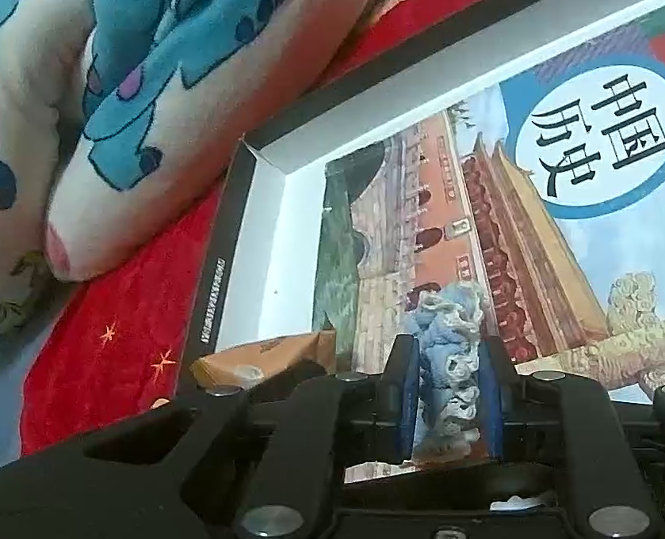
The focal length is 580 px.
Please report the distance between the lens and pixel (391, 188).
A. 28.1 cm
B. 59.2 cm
A.

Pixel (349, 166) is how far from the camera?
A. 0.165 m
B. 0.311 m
B.

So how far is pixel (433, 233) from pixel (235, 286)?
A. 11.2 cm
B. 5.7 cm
A.

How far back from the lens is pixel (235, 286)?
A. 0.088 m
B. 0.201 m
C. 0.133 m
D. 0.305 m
D.

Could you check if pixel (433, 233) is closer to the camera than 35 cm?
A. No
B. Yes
B.

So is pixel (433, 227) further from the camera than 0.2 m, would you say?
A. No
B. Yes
B.

